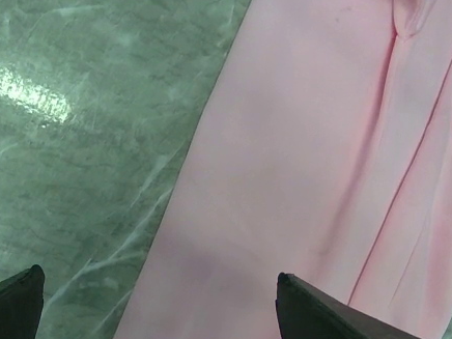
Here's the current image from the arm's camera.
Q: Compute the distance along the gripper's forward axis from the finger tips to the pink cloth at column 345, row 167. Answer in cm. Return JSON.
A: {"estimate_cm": 11.8}
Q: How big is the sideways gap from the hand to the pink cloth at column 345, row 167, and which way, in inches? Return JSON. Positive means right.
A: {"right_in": 4.5}
